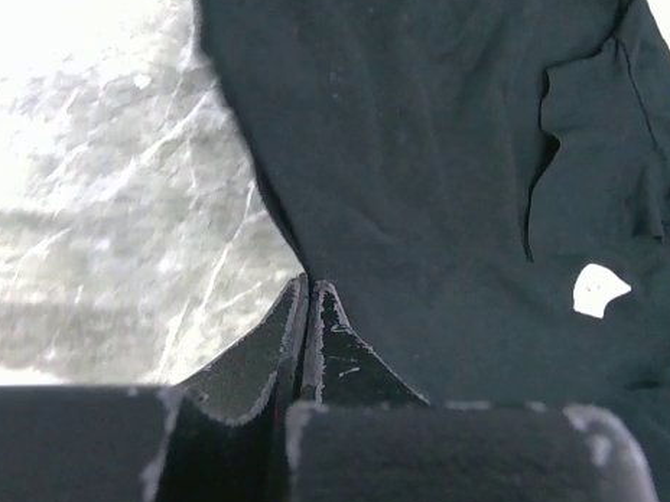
For this image, is the camera closer to the spot at pixel 31,468 or not, when compared with the spot at pixel 428,371? Answer yes or no. Answer: Yes
How far off is the spot at pixel 555,5 from the spot at pixel 276,58 (cm)? Answer: 23.7 centimeters
Find the depth of the spot at pixel 276,58. [cm] Answer: 32.7 centimeters
In three-dimensional space, how far apart are the spot at pixel 429,163 and the spot at pixel 523,326 (cm)? Answer: 18.5 centimeters
Give me the direct distance from the spot at pixel 428,371 to the spot at pixel 31,468. [cm] Answer: 43.1 centimeters
What is the distance between the camera and the spot at pixel 523,326 (cm)? Answer: 48.7 centimeters
Estimate how far from the lens the spot at pixel 429,163 is. [cm] Answer: 39.1 centimeters
Which is at less depth: the spot at pixel 218,2 or the spot at pixel 555,5? Answer: The spot at pixel 218,2
